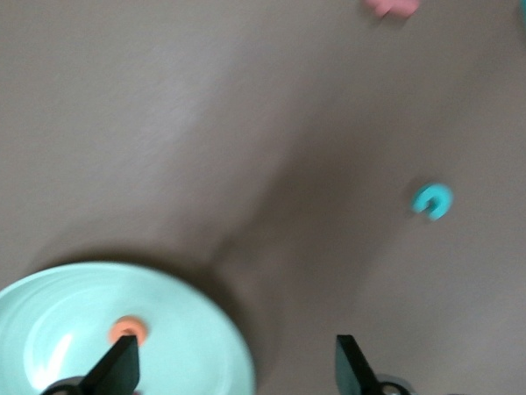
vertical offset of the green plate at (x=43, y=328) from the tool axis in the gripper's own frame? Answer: 0.024 m down
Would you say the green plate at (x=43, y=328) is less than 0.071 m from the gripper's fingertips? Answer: no
